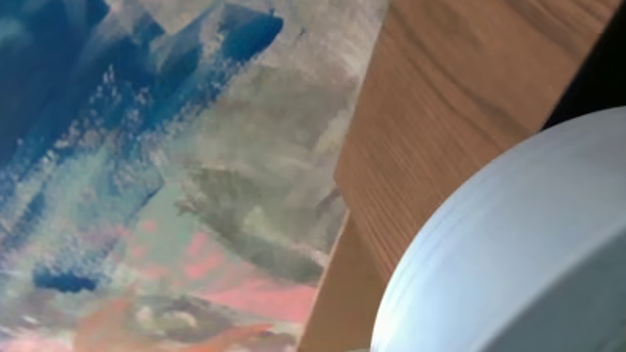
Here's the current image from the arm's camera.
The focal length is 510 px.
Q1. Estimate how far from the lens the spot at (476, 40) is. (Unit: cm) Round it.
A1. Roughly 34 cm.

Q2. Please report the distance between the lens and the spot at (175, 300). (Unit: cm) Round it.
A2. Its depth is about 66 cm.

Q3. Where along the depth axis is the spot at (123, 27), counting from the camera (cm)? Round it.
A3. About 43 cm from the camera.

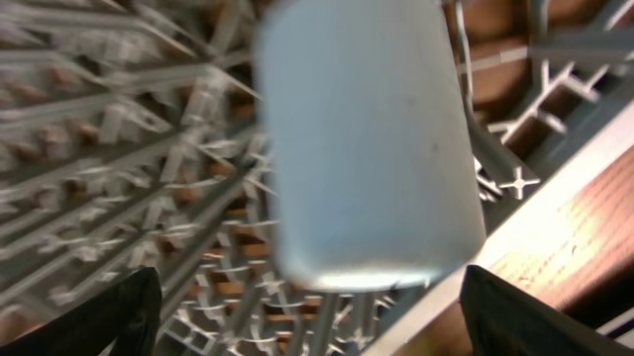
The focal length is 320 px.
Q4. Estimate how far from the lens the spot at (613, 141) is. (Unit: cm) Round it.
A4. Roughly 16 cm.

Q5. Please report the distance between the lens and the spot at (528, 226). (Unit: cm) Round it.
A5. Its depth is about 19 cm.

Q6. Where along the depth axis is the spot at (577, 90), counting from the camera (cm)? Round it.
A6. About 17 cm from the camera.

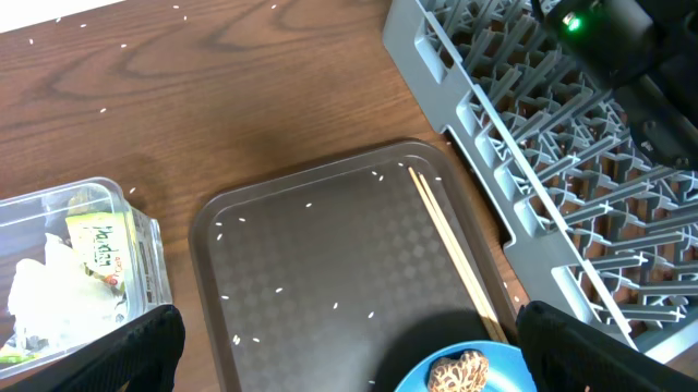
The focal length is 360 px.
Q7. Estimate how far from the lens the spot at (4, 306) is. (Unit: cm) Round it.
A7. Roughly 34 cm.

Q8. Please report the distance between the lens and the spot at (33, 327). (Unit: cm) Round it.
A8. Its depth is about 29 cm.

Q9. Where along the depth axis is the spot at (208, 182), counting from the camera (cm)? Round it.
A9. About 40 cm from the camera.

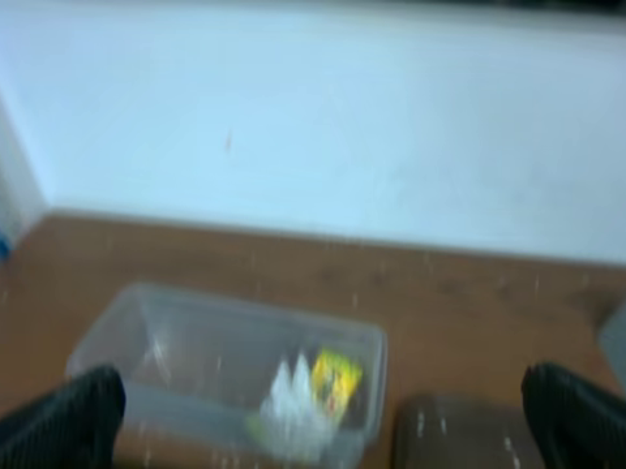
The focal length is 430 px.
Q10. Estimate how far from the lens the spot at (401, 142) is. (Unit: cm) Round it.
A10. Roughly 64 cm.

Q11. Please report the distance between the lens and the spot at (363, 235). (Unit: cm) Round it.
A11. Its depth is about 76 cm.

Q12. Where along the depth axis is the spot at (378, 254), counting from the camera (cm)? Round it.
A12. About 73 cm from the camera.

